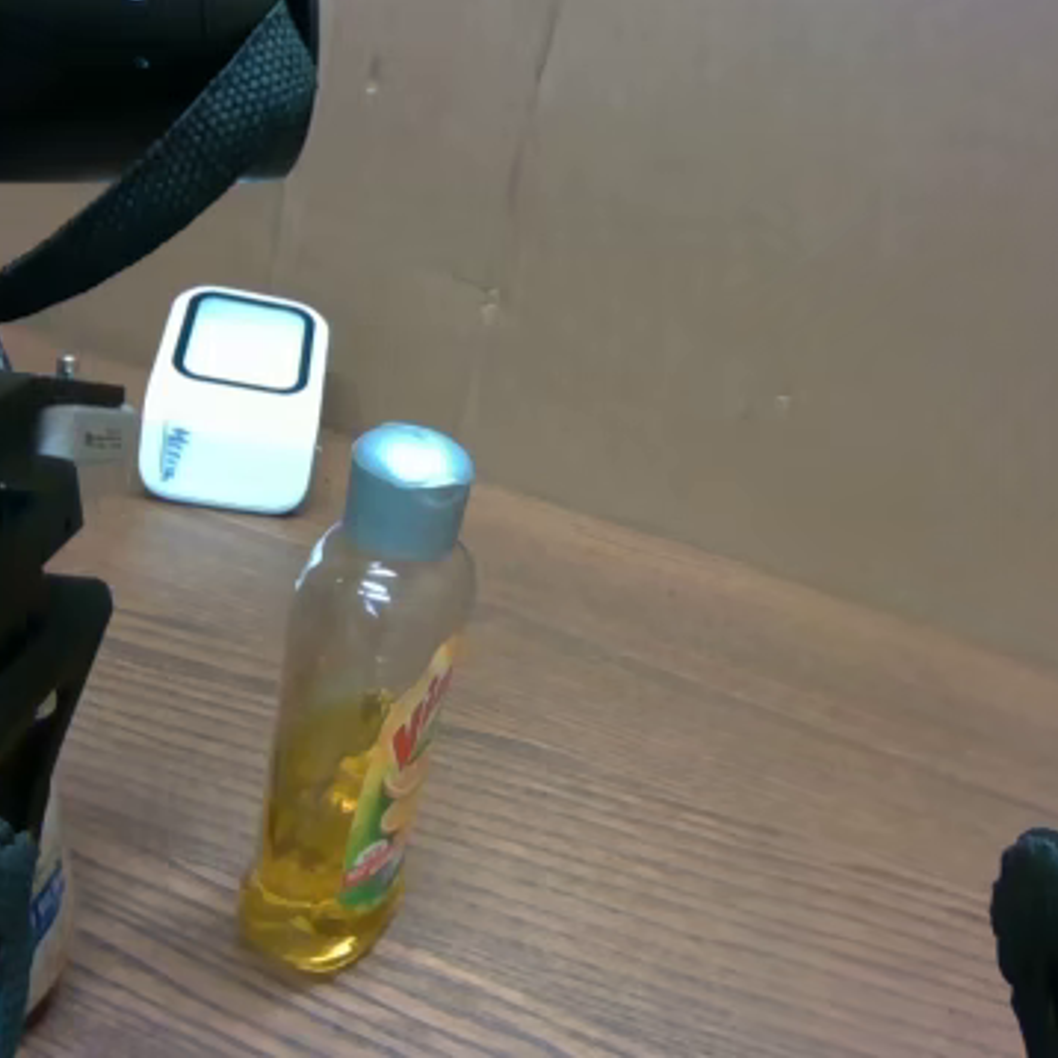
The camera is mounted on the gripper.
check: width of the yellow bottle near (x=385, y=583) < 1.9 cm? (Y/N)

N

